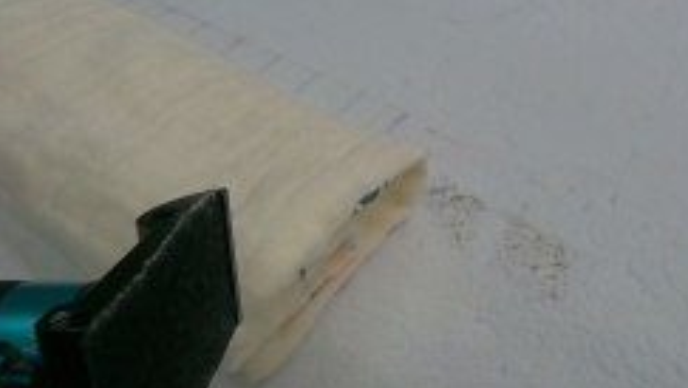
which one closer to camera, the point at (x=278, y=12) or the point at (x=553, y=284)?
Should be the point at (x=553, y=284).
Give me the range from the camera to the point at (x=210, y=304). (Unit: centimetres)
About 9.4 centimeters.
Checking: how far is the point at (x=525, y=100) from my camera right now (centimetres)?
It's roughly 22.3 centimeters from the lens.
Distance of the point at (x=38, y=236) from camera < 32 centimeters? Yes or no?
yes
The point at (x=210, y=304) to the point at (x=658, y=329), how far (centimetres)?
They're about 12.3 centimeters apart.
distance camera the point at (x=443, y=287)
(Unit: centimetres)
It's 16.9 centimeters away.
